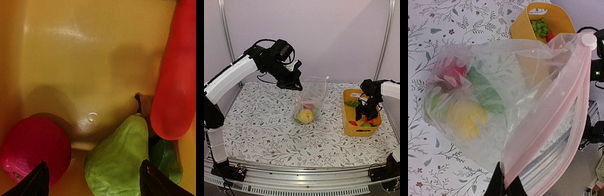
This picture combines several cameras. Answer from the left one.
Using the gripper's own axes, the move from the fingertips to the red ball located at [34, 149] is 51 millimetres left, 1 millimetre up and 17 millimetres forward.
